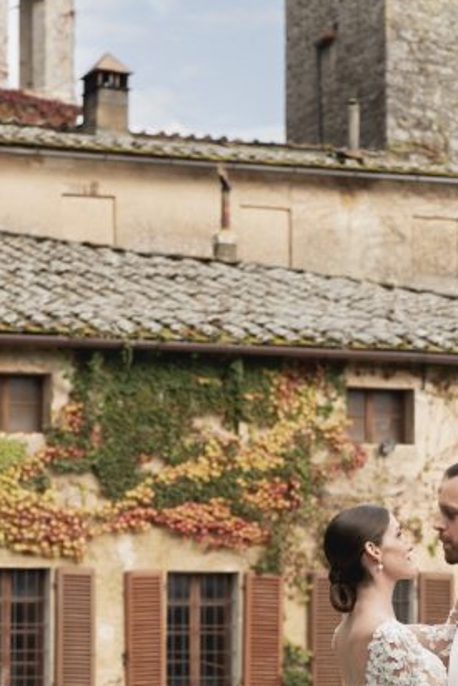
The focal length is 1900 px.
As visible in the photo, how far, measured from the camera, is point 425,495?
2018 cm

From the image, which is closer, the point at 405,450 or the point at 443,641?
the point at 443,641

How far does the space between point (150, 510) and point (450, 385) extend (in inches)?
147

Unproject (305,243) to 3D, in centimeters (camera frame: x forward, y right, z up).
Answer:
(2656, 106, 136)

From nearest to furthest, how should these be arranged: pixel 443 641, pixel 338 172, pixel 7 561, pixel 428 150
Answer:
pixel 443 641, pixel 7 561, pixel 338 172, pixel 428 150

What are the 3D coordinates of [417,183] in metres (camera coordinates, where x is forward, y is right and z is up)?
(27.90, 2.72, 2.29)

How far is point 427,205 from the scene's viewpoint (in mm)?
27982

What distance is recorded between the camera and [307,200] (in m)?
26.8

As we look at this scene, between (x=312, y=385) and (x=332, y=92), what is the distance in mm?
19721

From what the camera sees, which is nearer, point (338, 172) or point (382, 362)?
point (382, 362)

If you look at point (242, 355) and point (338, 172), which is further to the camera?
point (338, 172)

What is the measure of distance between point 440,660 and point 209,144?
71.5 feet

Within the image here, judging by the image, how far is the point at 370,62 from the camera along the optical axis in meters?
37.4

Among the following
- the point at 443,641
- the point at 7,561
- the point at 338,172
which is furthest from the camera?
the point at 338,172

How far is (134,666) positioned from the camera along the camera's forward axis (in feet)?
60.4

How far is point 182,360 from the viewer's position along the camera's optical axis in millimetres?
19194

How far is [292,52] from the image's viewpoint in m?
40.3

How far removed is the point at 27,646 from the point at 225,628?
213 centimetres

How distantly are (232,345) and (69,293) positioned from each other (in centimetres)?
200

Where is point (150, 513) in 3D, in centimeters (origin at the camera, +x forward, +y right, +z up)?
(1880, -78, -169)

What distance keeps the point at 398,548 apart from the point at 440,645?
1.43 feet

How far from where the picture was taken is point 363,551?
549 centimetres

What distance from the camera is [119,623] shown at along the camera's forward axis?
60.9ft
